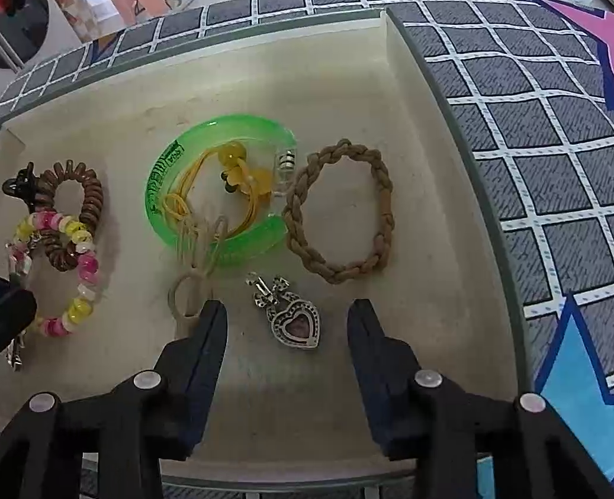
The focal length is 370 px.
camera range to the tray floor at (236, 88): 7.8 inches
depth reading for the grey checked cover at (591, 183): 5.7 inches
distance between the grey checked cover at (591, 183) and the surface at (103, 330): 9.8 inches
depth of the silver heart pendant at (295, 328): 5.3 inches
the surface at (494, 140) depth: 6.4 inches
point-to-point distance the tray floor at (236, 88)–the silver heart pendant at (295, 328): 5.7 inches
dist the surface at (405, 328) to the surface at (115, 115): 8.3 inches
